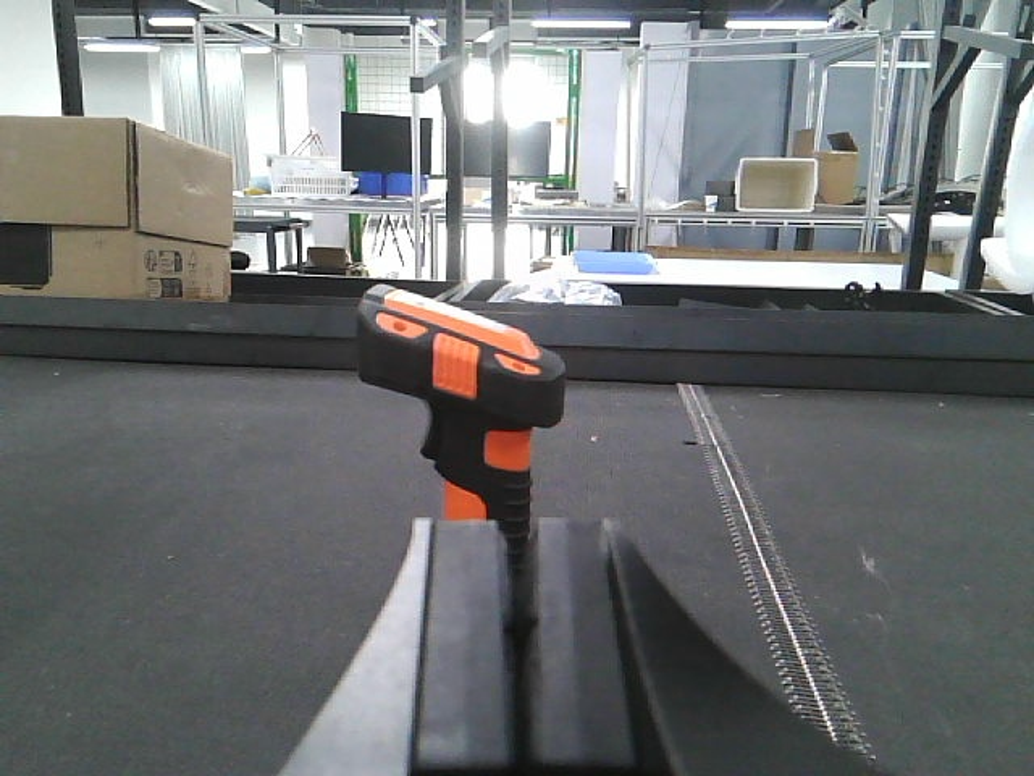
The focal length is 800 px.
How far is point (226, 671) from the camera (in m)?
0.39
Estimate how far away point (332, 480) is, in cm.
62.4
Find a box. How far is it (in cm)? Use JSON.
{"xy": [73, 170], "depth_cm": 96.7}
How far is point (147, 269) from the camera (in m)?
1.01
